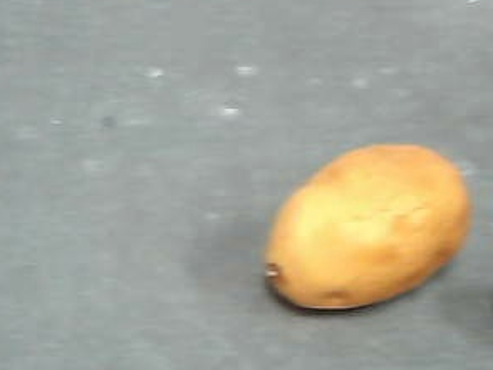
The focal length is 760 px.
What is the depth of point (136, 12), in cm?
63.2
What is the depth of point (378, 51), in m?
0.567
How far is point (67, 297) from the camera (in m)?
0.326
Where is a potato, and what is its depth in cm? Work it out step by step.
Location: (379, 218)
Endpoints: (266, 277), (461, 179)
Span in pixels = sqrt((461 - 266)^2 + (277 - 179)^2) = 218 px
True span ≈ 9.0 cm
Depth = focal length * true span / span in pixels = 760 * 9.0 / 218 = 31.4 cm
